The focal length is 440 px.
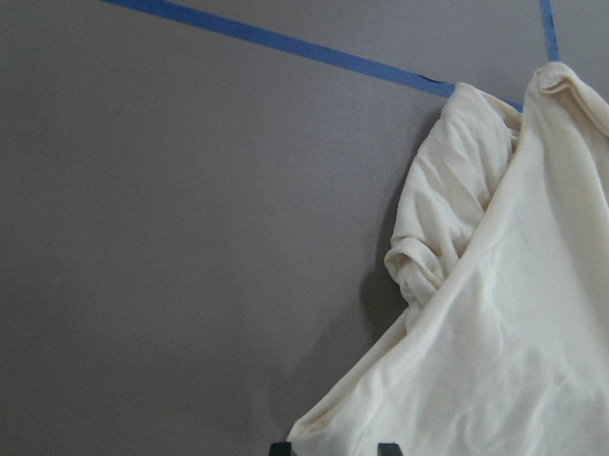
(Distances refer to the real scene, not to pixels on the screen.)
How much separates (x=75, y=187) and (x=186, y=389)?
91 mm

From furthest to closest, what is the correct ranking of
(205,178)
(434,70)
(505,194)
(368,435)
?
(434,70) → (505,194) → (205,178) → (368,435)

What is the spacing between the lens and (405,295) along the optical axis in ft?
0.662

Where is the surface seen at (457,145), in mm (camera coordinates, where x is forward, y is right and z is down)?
(220, 75, -42)

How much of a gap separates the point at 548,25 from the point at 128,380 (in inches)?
12.82

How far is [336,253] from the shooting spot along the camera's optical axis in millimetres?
203

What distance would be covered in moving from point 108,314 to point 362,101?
0.518ft

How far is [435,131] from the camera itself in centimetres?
23.2

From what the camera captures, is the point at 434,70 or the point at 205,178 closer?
the point at 205,178

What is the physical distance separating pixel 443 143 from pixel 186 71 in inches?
5.11

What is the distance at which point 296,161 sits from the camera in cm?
21.0

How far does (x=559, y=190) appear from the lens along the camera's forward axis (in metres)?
0.238

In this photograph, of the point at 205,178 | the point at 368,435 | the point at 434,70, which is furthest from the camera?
the point at 434,70

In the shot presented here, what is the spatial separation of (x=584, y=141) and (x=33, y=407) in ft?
0.943

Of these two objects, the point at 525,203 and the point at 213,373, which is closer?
the point at 213,373

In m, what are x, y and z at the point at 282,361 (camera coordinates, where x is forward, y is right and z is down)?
(0.182, -0.009, 0.054)

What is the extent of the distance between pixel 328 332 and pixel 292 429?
4.1 cm

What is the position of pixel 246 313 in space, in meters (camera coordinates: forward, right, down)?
(0.183, -0.024, 0.034)

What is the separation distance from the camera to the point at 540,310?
8.26 inches

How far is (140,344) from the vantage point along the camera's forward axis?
0.550 feet

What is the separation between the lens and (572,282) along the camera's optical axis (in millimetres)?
227

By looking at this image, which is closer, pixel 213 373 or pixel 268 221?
pixel 213 373

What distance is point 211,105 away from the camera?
204 mm
